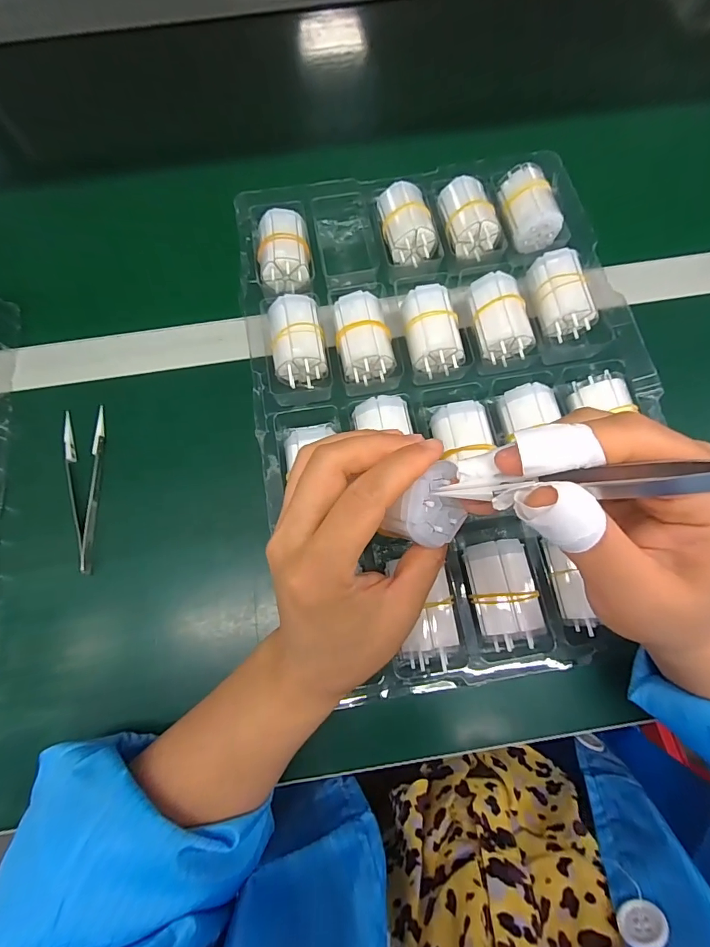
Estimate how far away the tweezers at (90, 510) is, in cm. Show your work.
Edges: (102, 405), (84, 574)
Real size parallel to the image plane: about 12.3 cm
Size in pixels = sqrt((102 - 84)^2 + (574 - 405)^2) = 170 px
Focal length: about 420 px
Distance from the camera = focal length * real size / size in pixels = 420 * 12.3 / 170 = 30.4 cm
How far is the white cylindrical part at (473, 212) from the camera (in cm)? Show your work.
Edges: (454, 178), (483, 257)
Real size parallel to the image plane: about 7.1 cm
Size in pixels = sqrt((483 - 454)^2 + (257 - 178)^2) = 84 px
Distance from the camera = focal length * real size / size in pixels = 420 * 7.1 / 84 = 35.5 cm
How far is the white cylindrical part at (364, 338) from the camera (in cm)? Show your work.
Edges: (354, 292), (371, 382)
Real size parallel to the image plane: about 7.0 cm
Size in pixels = sqrt((371 - 354)^2 + (382 - 292)^2) = 92 px
Distance from the camera = focal length * real size / size in pixels = 420 * 7.0 / 92 = 32.0 cm
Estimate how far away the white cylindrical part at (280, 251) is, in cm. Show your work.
Edges: (284, 208), (283, 294)
Real size parallel to the image plane: about 7.1 cm
Size in pixels = sqrt((284 - 283)^2 + (294 - 208)^2) = 86 px
Distance from the camera = focal length * real size / size in pixels = 420 * 7.1 / 86 = 34.7 cm
